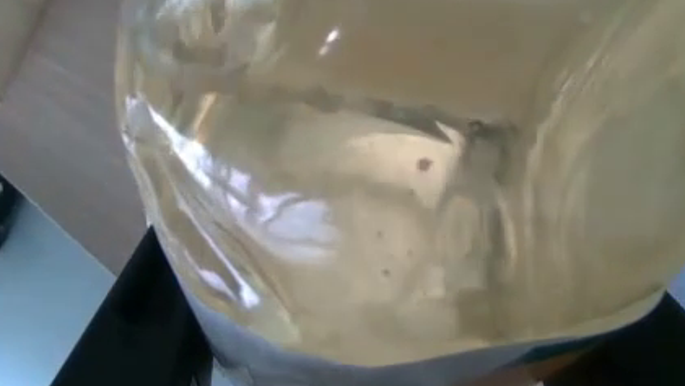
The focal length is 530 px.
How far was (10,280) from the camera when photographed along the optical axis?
5.365 feet

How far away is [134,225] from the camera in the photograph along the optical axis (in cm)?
42.3

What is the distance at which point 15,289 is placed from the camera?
161.9 centimetres

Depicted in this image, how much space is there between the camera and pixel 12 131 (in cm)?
54.2

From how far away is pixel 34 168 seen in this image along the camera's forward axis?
0.506 m

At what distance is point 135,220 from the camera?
0.425 metres

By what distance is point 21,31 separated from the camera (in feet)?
1.905

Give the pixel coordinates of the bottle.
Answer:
(448, 175)

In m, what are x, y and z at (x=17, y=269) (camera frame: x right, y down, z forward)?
(-1.038, 0.244, 1.636)

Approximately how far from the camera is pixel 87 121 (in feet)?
1.605

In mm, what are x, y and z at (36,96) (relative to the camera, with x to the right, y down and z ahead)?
(-321, -101, 538)
